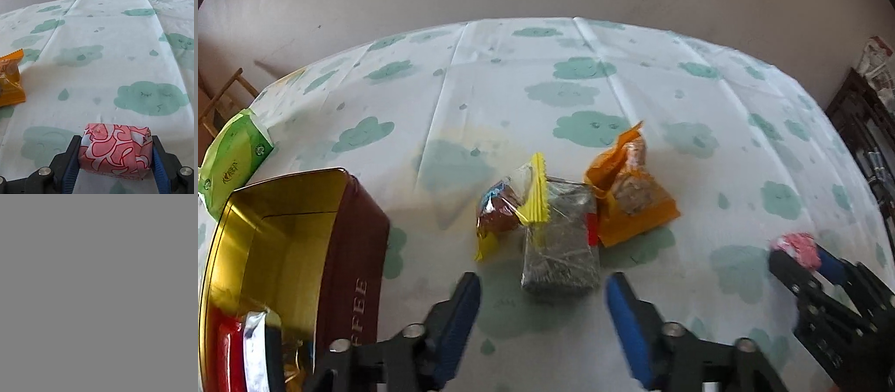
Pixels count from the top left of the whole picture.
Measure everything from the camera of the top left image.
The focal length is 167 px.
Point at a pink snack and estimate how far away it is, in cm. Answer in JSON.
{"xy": [115, 149], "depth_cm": 9.8}
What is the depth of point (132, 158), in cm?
9.4
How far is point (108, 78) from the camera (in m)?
0.177
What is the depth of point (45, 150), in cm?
12.6
